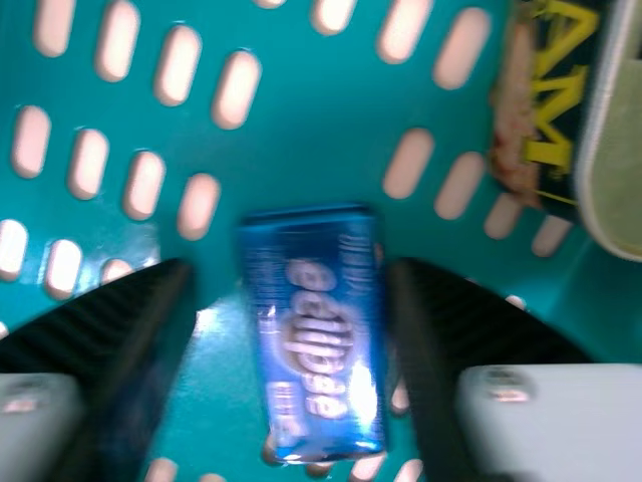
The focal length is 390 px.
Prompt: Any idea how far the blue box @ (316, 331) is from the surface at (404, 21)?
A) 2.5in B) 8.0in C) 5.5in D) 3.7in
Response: D

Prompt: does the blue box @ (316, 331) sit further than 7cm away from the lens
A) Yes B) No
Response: A

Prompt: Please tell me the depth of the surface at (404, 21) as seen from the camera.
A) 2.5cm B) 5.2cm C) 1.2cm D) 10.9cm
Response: D

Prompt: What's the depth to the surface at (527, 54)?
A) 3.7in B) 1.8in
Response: A

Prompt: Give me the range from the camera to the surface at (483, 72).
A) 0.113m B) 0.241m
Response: A

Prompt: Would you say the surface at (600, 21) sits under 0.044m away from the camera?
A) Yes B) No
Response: B

